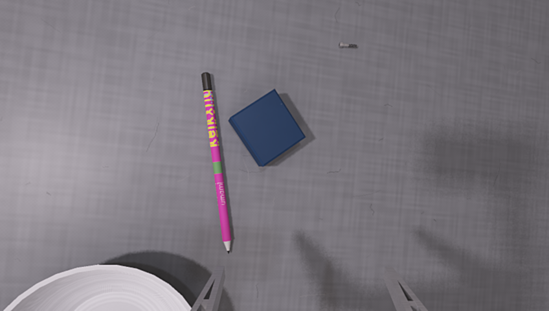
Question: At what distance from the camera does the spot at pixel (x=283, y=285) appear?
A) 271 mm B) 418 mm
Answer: A)

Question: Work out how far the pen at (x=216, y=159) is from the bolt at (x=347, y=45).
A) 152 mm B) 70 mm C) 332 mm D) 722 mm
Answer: A)

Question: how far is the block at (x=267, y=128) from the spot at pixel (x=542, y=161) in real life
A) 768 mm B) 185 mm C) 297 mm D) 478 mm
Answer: C)

